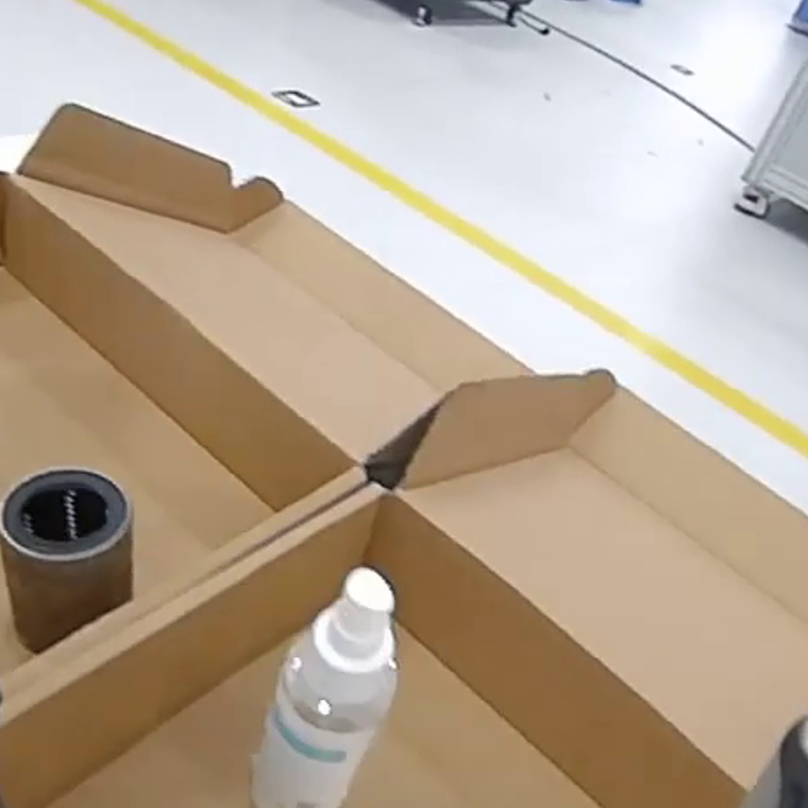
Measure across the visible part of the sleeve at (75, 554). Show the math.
Actual size ≈ 4.9 cm
Endpoints: (4, 568), (133, 544)
Size in pixels = sqrt((133 - 4)^2 + (568 - 544)^2) = 131 px
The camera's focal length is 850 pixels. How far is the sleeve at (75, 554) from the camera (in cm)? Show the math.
Distance from the camera = focal length * actual size / size in pixels = 850 * 4.9 / 131 = 31.8 cm
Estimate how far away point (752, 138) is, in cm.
328.6
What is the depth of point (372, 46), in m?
3.050
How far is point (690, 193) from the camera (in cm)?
269.5
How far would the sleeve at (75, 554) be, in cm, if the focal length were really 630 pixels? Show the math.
Distance from the camera = focal length * actual size / size in pixels = 630 * 4.9 / 131 = 23.6 cm
